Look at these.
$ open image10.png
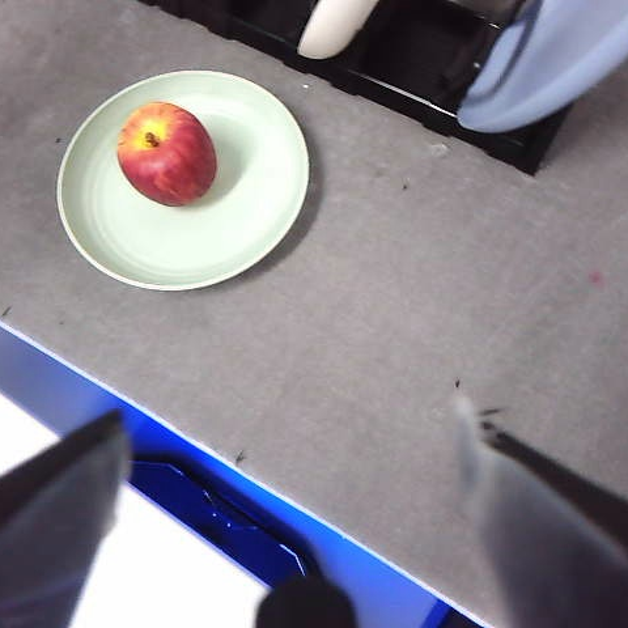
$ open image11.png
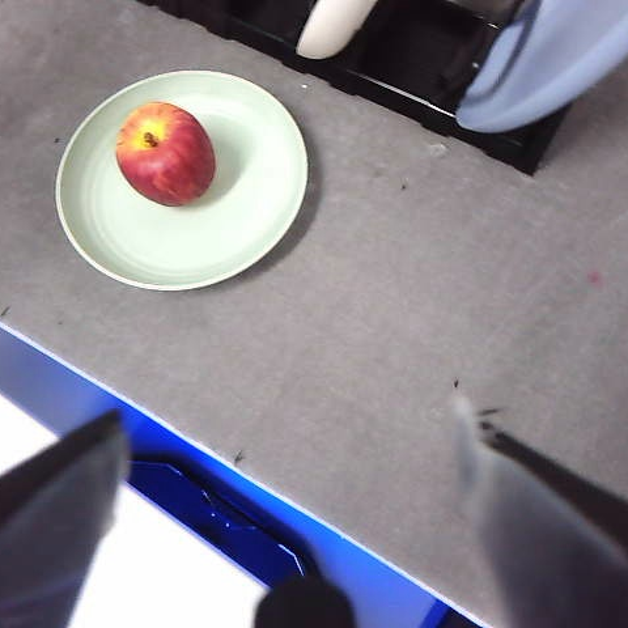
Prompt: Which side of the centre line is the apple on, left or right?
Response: left

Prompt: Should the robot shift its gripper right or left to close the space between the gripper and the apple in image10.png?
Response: left

